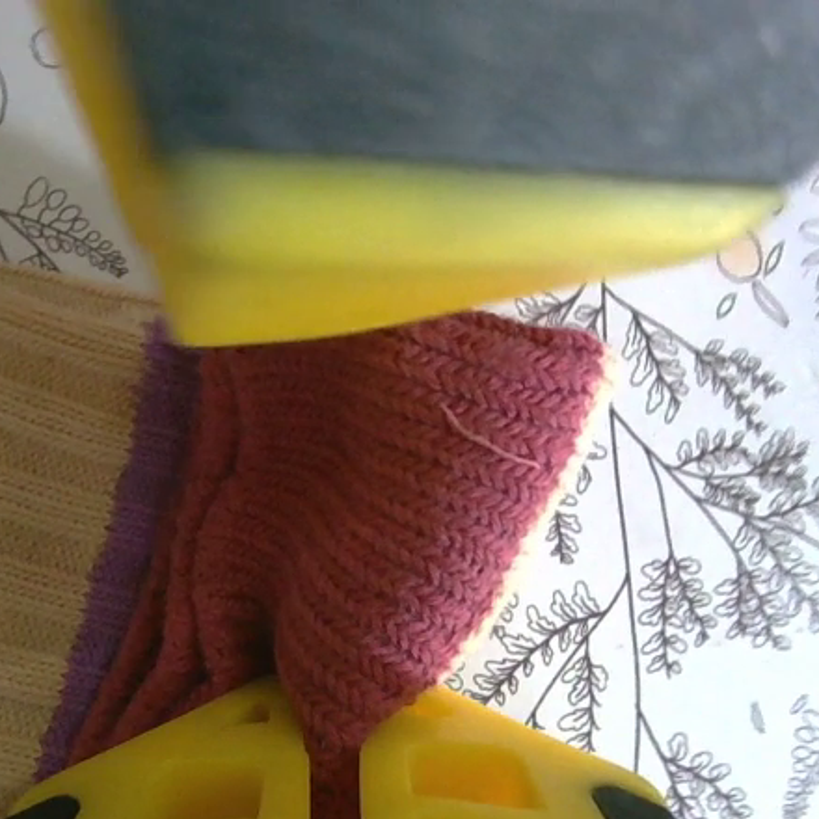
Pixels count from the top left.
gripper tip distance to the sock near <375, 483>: 36 mm.
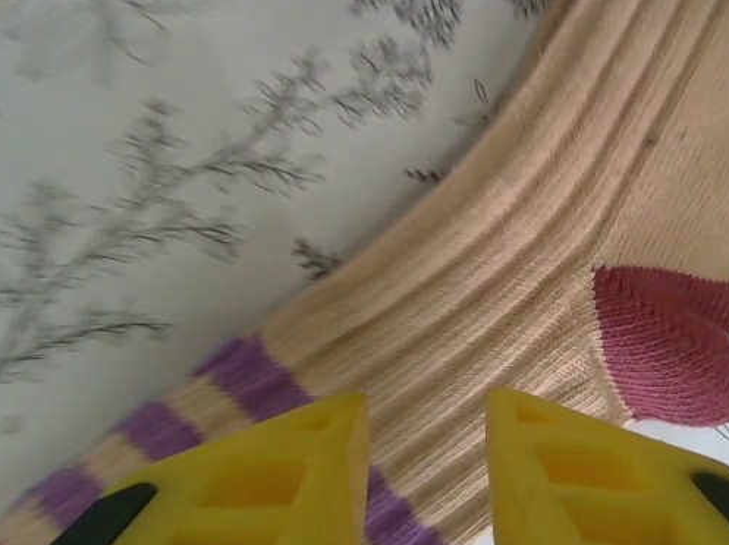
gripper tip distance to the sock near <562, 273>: 51 mm.
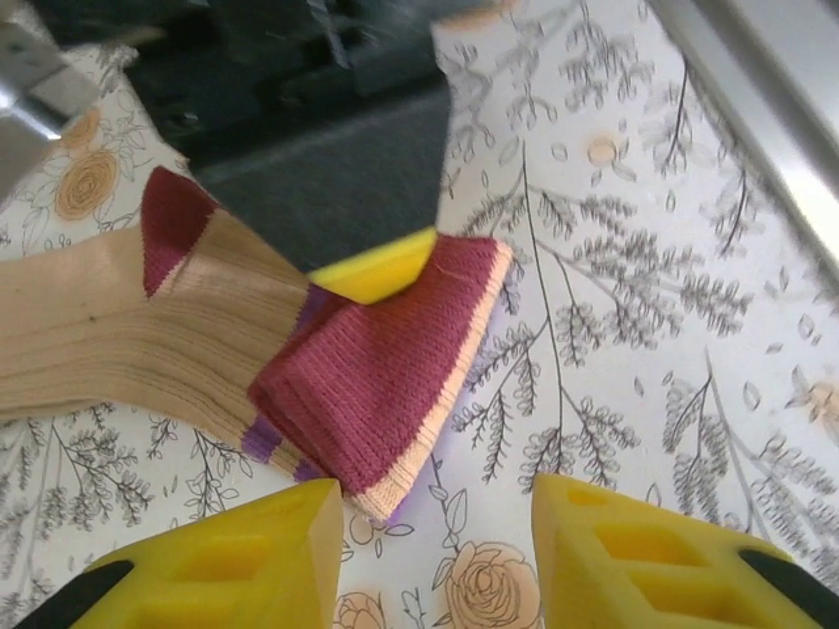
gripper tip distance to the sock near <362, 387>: 53 mm.
